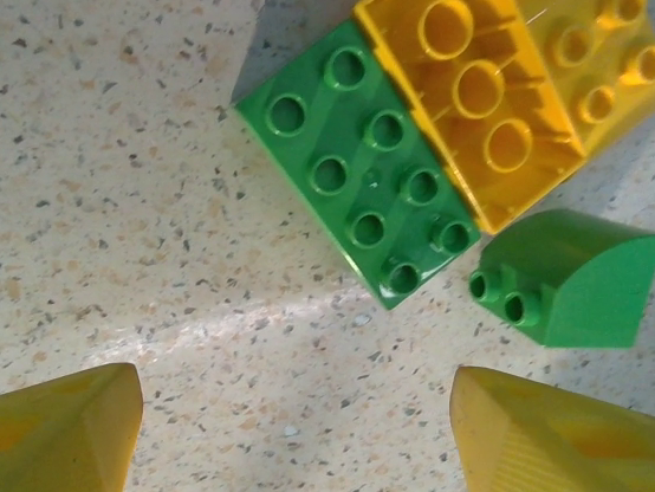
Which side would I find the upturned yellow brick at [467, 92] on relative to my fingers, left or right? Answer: Right, as far as I can tell.
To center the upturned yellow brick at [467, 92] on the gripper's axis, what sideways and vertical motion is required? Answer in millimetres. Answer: You'd move 40 millimetres right and 51 millimetres up.
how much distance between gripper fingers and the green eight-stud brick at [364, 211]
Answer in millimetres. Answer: Looks like 41 millimetres.
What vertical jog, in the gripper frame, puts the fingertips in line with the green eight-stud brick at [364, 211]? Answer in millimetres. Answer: You'd move 28 millimetres up.
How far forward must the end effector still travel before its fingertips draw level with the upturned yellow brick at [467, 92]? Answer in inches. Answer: Looks like 1.7 inches.
